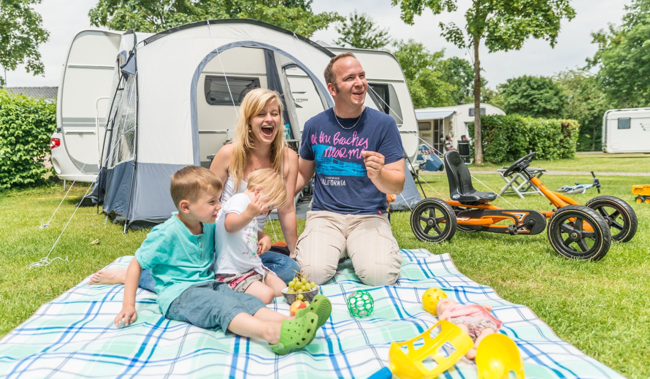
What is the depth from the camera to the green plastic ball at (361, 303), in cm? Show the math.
Opposite edges: (360, 289), (360, 317)
Actual size parallel to the image plane ≈ 14.9 cm
Size in pixels = 317 - 289 = 28 px
Focal length ≈ 440 px
Distance = focal length * actual size / size in pixels = 440 * 14.9 / 28 = 234.1 cm
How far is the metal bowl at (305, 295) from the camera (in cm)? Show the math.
Opposite edges: (282, 294), (319, 292)
Actual size parallel to the image plane ≈ 20.9 cm
Size in pixels = sqrt((319 - 282)^2 + (294 - 292)^2) = 37 px
Distance = focal length * actual size / size in pixels = 440 * 20.9 / 37 = 248.5 cm
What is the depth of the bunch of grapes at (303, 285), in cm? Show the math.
Opposite edges: (308, 279), (288, 302)
Actual size parallel to the image plane ≈ 17.0 cm
Size in pixels = sqrt((308 - 288)^2 + (302 - 279)^2) = 30 px
Distance = focal length * actual size / size in pixels = 440 * 17.0 / 30 = 249.3 cm
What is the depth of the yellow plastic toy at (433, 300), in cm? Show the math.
Opposite edges: (440, 288), (427, 311)
Actual size parallel to the image plane ≈ 14.5 cm
Size in pixels = sqrt((440 - 427)^2 + (311 - 288)^2) = 26 px
Distance = focal length * actual size / size in pixels = 440 * 14.5 / 26 = 245.4 cm
